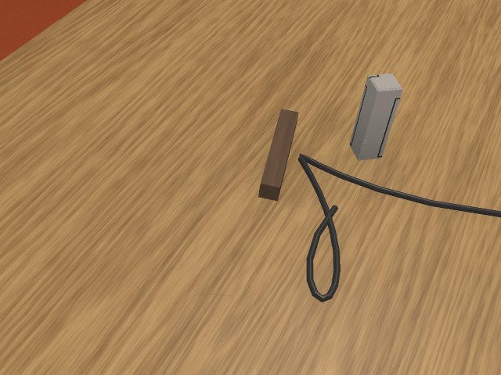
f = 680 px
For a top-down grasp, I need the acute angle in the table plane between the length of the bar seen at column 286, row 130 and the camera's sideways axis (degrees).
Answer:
About 79 deg.
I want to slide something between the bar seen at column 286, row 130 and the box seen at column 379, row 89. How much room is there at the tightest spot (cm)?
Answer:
About 3.3 centimeters.
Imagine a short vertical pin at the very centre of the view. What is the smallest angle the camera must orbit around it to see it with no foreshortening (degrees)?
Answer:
About 45 deg.
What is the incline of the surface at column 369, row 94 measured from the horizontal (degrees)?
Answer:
About 90 deg.
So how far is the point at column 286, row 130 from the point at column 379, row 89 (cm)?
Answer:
About 6.0 centimeters.
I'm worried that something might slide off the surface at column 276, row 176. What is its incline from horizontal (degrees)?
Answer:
About 0 deg.
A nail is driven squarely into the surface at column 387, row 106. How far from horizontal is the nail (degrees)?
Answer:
About 0 deg.
